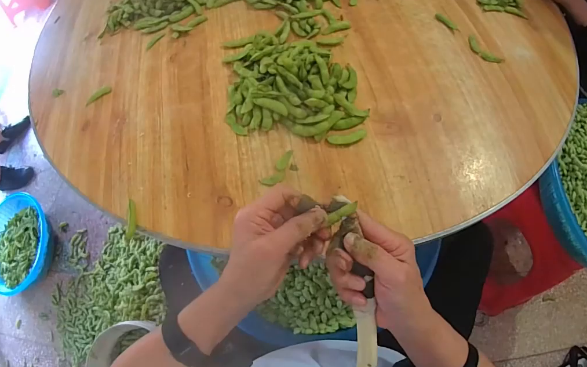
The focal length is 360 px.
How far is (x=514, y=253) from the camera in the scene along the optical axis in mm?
1113

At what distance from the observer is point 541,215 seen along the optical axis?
658 mm

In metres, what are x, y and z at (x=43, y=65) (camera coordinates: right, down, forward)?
(-0.493, -0.253, 0.558)

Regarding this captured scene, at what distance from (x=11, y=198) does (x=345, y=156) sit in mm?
1490

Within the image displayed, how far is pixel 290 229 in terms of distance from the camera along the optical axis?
12.47 inches

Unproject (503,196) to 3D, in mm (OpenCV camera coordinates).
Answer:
(273, 9, 405)

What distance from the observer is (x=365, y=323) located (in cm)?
33.1

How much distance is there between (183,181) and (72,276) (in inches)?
42.34

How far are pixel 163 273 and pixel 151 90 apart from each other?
14.21 inches

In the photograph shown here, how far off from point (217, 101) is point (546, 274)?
0.819 m

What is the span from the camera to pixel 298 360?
39.8 centimetres

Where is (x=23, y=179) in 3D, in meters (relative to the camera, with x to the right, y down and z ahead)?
(-1.246, -0.060, 1.305)

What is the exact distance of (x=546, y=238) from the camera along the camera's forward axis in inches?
25.92

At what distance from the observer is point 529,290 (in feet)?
2.515

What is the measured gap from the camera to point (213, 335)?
1.049 feet

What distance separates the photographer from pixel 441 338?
311 mm
